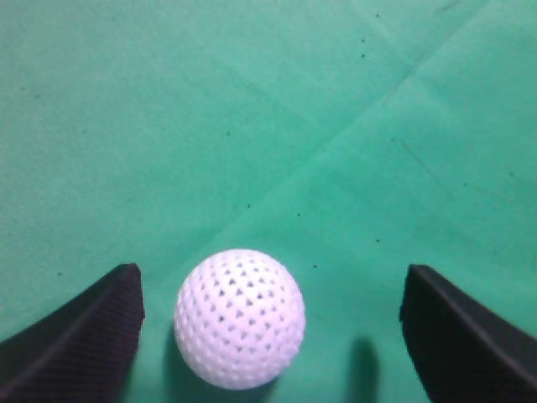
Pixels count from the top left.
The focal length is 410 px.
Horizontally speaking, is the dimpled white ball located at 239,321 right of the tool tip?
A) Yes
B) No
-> B)
